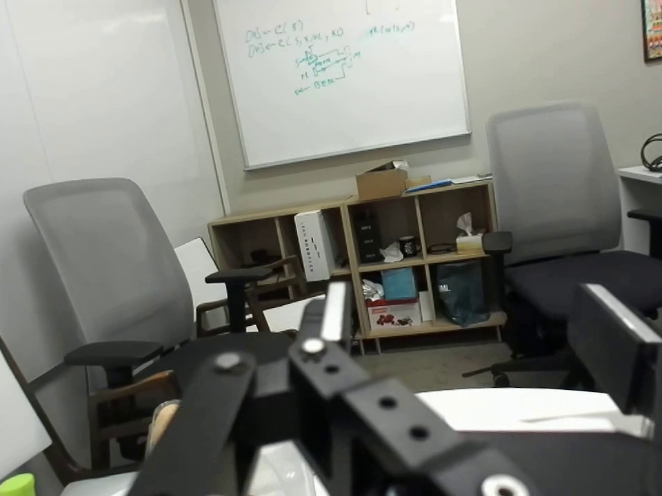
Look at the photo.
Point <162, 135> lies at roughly 249.6 centimetres from the camera.
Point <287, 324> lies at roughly 210.3 centimetres from the camera.
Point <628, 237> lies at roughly 255.5 centimetres from the camera.
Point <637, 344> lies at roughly 12.4 centimetres from the camera.
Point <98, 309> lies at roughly 151.3 centimetres from the camera.
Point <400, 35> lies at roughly 281.4 centimetres from the camera.
